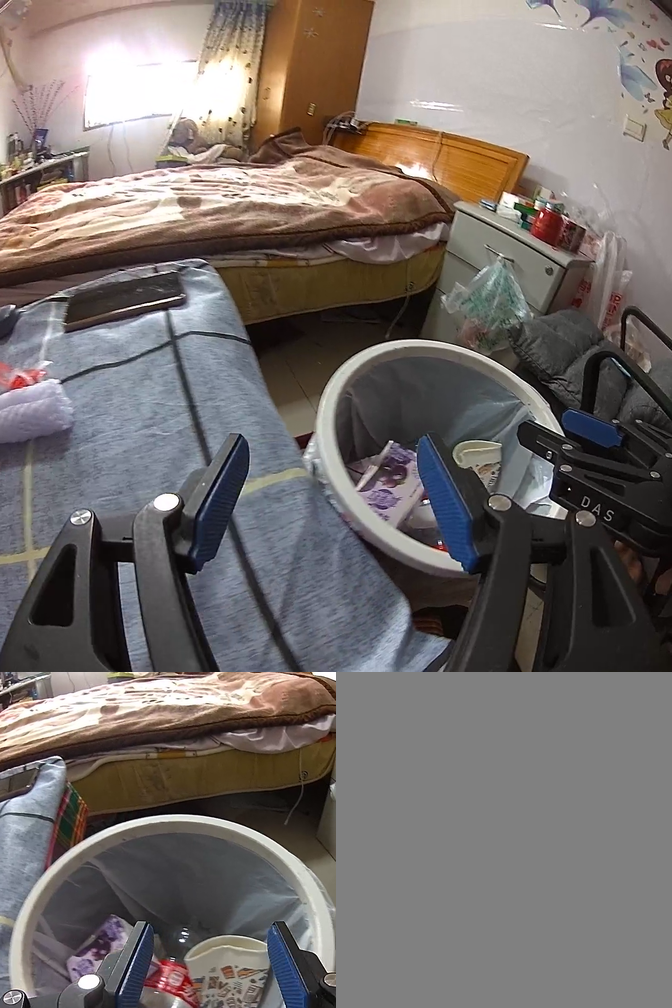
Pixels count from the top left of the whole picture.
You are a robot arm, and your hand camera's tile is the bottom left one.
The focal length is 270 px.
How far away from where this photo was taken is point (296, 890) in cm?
19.1

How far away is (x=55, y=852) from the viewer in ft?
1.075

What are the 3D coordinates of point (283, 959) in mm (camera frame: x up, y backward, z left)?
(-43, -86, -42)

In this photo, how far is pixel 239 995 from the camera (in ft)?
0.662

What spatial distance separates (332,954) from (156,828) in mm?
191

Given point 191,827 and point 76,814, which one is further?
point 76,814

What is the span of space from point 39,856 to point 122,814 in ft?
1.785

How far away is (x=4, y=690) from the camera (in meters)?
1.928

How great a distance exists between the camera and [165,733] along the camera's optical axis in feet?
2.357

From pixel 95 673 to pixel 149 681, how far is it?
113.0 cm

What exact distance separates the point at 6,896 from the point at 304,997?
0.799 feet

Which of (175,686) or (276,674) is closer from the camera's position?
(276,674)

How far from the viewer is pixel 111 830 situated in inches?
10.37

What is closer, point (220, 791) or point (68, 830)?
point (68, 830)

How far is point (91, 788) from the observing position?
0.752m

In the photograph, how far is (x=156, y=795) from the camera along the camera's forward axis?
2.581 ft

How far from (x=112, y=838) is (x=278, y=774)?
26.60 inches

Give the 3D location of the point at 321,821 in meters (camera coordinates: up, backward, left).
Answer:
(0.076, -0.882, -0.555)

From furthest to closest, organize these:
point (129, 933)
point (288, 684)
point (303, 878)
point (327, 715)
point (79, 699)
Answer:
point (79, 699) → point (288, 684) → point (327, 715) → point (129, 933) → point (303, 878)

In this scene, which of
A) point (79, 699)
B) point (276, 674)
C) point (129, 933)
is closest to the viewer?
point (129, 933)

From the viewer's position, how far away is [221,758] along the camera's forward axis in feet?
2.423

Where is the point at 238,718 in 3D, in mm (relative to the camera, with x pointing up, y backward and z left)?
(359, -720, -193)
